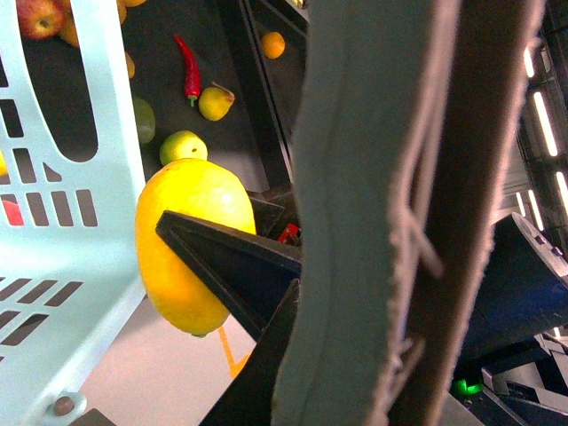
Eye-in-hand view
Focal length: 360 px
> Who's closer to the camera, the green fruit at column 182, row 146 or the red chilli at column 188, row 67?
The green fruit
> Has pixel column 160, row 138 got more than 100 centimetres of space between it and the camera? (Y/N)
N
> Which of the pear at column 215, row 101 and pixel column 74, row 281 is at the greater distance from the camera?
The pear at column 215, row 101
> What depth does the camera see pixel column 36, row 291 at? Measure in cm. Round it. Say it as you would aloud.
Twenty-four centimetres
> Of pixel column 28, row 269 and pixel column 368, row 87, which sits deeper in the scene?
Pixel column 28, row 269
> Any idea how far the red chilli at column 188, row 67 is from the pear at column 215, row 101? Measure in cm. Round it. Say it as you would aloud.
Nine centimetres
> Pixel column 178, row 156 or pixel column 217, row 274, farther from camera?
Pixel column 178, row 156
